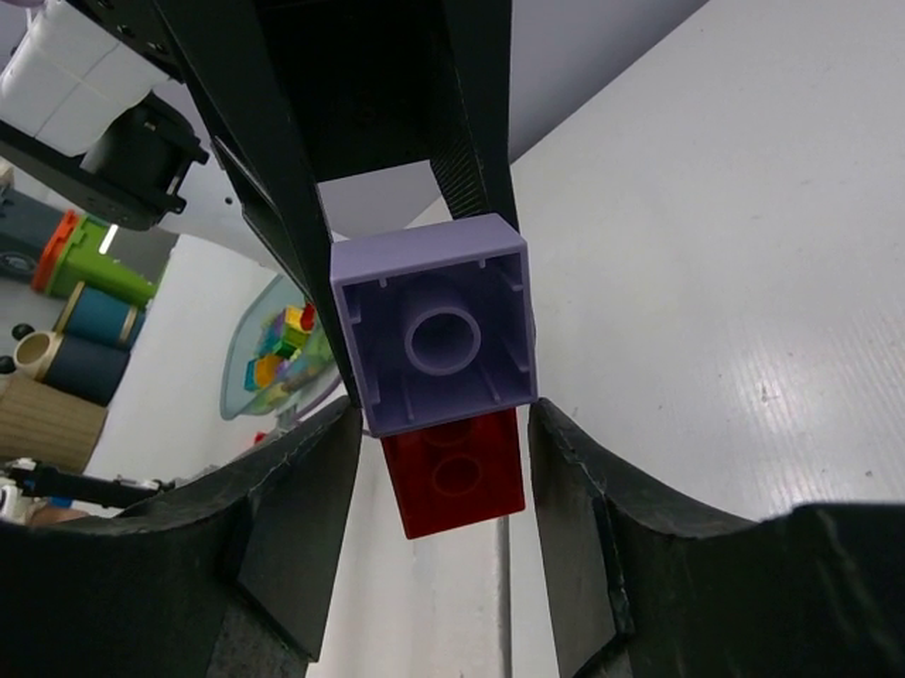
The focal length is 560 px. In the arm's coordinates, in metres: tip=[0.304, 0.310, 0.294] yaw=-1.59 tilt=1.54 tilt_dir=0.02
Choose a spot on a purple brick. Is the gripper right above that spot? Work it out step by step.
Purple brick: at (431, 297)
Spot straight below the gripper: (823, 579)
Offset right in the picture ≈ 0.045 m (measured parallel to the ground, though from here the point appears left of the landing spot)
Offset up in the picture ≈ -0.015 m (measured parallel to the ground, though from here the point appears above the landing spot)
Picture right, in the arm's axes = (cos(yaw), sin(yaw)) = (cos(-1.59), sin(-1.59)) = (-0.019, -1.000)
Picture up, in the arm's axes = (-sin(yaw), cos(yaw)) = (1.000, -0.019)
Move = offset right × picture right + offset up × picture up = 0.045 × (-0.019, -1.000) + (-0.015) × (1.000, -0.019) = (-0.016, -0.045) m
New position = tip + move = (0.304, 0.310) + (-0.016, -0.045) = (0.288, 0.265) m
Length of the move = √((-0.016)² + (-0.045)²) = 0.048 m
Lined up (within 0.02 m)? 0.048 ≥ 0.02, so no
